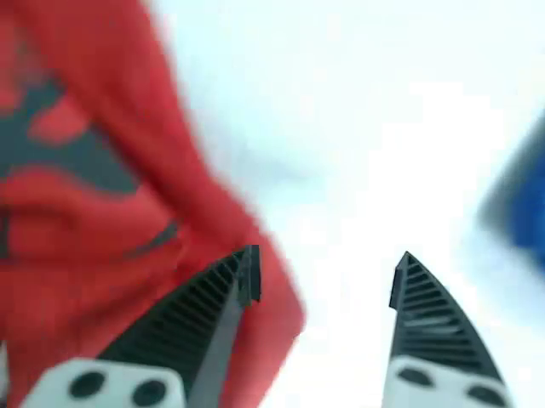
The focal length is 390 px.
how far between the spot at pixel 114,224 and the red shirt seen at 85,212
In m, please. -> 0.012
In this photo, does the red shirt seen at 85,212 lie less than 0.2 meters from the point the shot was taken from? -> yes
Distance of the spot at pixel 525,150 from the lens, in m? -> 0.175
what is distance of the white table seen at 341,128 to the camera
In m, please. -> 0.165
